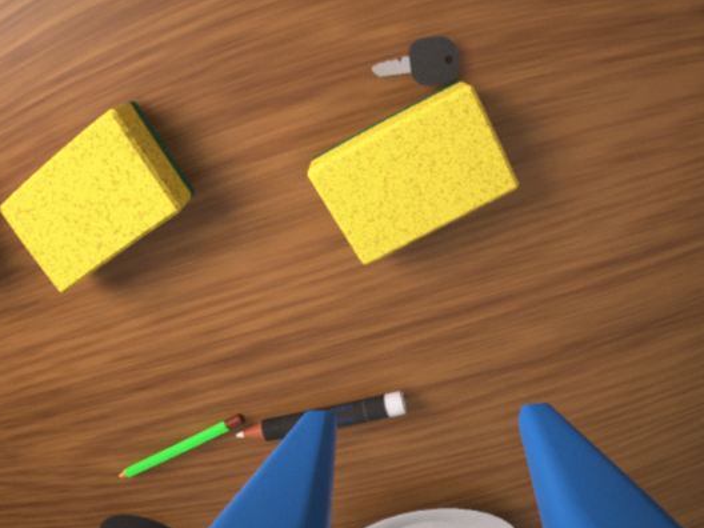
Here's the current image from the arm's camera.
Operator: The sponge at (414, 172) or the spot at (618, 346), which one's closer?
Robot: The sponge at (414, 172).
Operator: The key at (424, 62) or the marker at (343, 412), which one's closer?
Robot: The key.
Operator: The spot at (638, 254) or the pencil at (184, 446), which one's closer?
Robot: The spot at (638, 254).
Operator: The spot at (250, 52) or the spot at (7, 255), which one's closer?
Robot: The spot at (250, 52).
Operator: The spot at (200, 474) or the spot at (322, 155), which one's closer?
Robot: The spot at (322, 155).
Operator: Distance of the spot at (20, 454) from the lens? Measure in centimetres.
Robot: 36.1 cm.
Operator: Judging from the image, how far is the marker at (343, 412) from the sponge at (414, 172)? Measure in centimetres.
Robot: 15.8 cm.
